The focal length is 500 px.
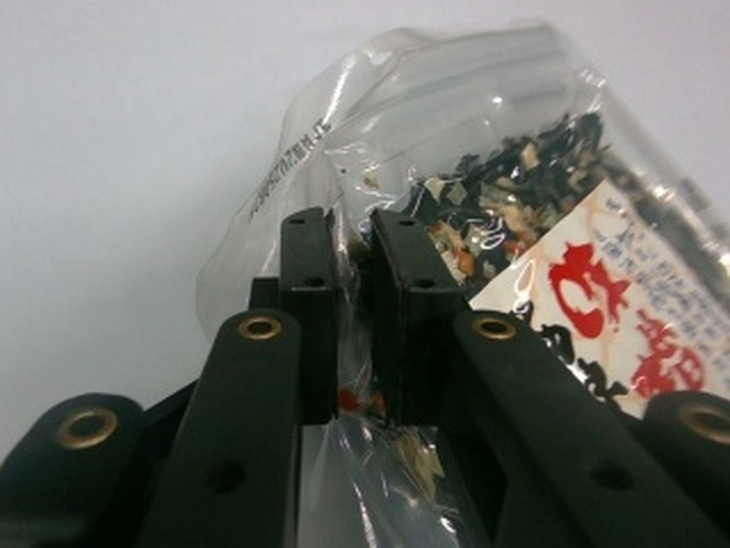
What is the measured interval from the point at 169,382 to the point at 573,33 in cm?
23.8

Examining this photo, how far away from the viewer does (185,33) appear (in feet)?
0.546

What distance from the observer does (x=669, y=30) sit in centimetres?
27.4

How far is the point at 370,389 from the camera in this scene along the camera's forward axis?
10.4 centimetres

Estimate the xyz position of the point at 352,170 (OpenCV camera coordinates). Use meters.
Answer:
(-0.004, -0.030, 0.143)

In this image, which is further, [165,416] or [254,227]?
[254,227]

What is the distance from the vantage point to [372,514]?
0.101 metres

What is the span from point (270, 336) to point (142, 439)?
23 mm

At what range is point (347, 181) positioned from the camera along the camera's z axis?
139 mm

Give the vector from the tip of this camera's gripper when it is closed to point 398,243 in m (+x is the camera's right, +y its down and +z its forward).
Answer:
(0.012, -0.002, -0.008)

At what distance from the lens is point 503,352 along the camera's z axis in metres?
0.074

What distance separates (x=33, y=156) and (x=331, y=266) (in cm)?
9.8

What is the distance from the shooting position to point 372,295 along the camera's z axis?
0.112 m

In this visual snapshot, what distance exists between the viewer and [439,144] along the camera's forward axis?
16.3cm

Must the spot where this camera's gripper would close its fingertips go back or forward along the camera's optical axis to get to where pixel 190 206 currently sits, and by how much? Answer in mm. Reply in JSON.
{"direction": "forward", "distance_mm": 30}

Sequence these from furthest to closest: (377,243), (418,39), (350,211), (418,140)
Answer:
1. (418,39)
2. (418,140)
3. (350,211)
4. (377,243)

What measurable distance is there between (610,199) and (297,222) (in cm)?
11.0

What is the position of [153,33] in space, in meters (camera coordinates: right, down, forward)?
(-0.072, -0.082, 0.162)

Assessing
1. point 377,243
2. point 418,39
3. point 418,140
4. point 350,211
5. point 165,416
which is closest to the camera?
point 165,416

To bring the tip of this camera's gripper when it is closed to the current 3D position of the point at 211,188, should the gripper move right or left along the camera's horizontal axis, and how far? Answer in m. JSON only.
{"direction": "left", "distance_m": 0.040}

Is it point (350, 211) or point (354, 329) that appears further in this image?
point (350, 211)

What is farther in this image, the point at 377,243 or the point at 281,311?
the point at 377,243

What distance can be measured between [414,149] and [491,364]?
0.332 feet

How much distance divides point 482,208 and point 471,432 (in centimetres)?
8.4

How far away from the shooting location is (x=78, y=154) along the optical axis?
0.438 ft

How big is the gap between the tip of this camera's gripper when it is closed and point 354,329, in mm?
17

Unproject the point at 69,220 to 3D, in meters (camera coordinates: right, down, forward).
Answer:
(-0.079, -0.014, 0.125)
